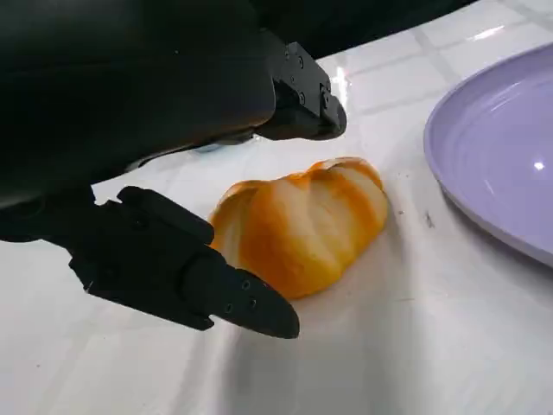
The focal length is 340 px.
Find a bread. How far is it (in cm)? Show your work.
Pixel: (298, 229)
Edge pixels: (287, 175), (316, 293)
Span in the image = √((316 − 287)² + (293 − 175)²) = 122 px
Physical span ≈ 5.9 cm
Depth = focal length × physical span / span in the image = 340 × 5.9 / 122 = 16.4 cm
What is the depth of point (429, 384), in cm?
12.9
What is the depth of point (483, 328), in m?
0.137
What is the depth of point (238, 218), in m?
0.164
